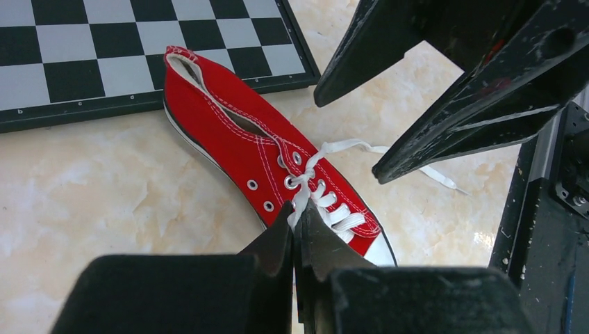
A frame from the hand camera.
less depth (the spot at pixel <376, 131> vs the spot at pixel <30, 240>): spot at pixel <30, 240>
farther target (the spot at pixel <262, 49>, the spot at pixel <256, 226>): spot at pixel <262, 49>
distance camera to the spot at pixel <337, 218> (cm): 23
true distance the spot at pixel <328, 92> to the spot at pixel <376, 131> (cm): 18
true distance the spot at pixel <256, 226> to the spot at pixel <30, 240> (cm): 16
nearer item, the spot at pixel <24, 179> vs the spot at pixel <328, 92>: spot at pixel <328, 92>
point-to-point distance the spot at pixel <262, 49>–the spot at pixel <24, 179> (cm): 22
